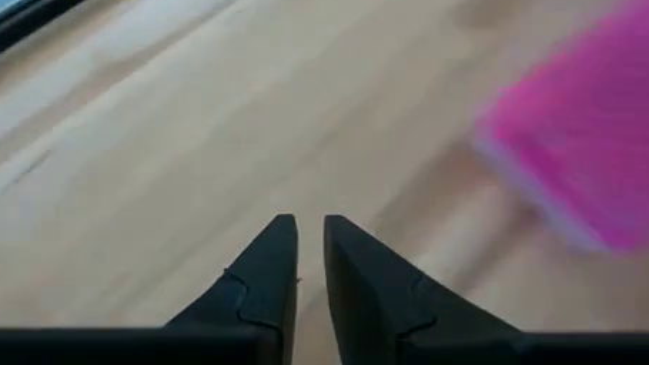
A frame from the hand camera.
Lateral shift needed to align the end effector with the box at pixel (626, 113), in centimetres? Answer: 21.9 cm right
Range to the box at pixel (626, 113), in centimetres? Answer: around 29.7 cm
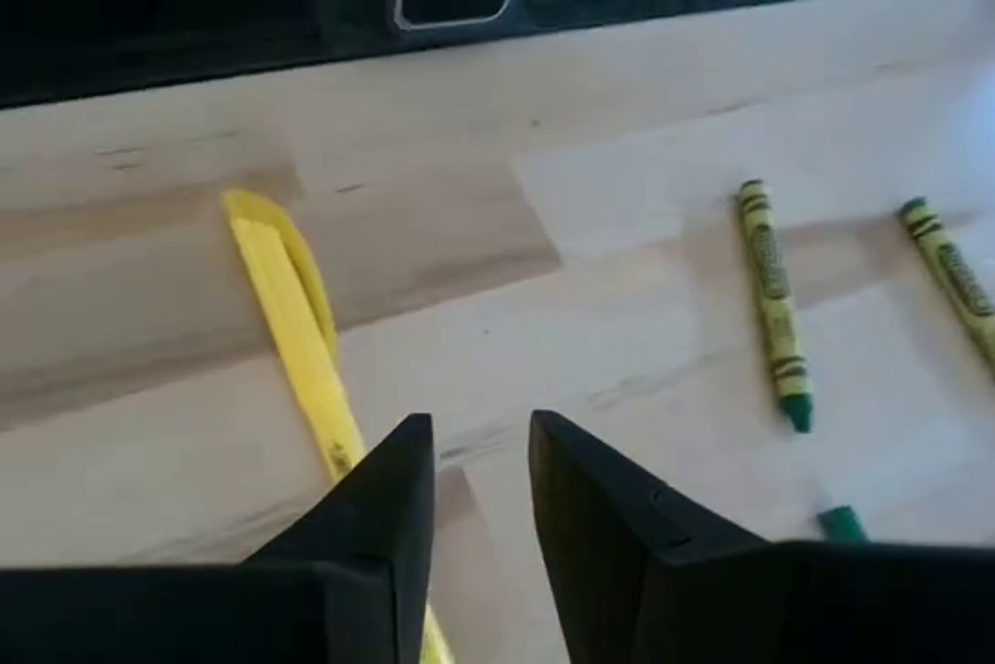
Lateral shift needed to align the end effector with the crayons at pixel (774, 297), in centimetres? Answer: 10.2 cm right
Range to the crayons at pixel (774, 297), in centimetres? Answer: around 19.0 cm
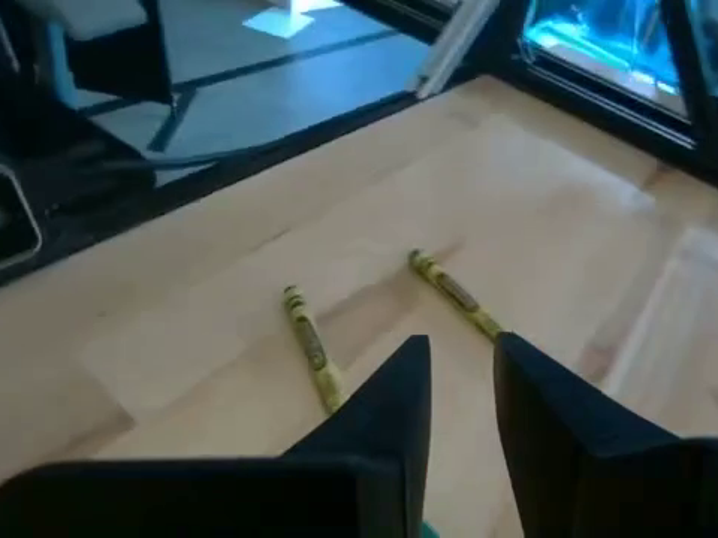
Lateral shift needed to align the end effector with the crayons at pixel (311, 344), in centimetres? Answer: 5.4 cm left
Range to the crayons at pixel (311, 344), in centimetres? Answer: around 21.1 cm
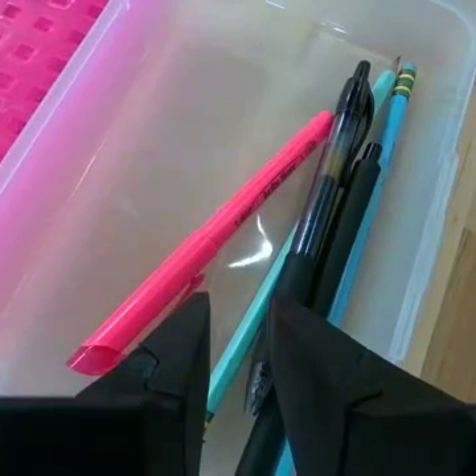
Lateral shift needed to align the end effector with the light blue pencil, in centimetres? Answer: 5.8 cm right
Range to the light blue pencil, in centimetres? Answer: around 16.7 cm
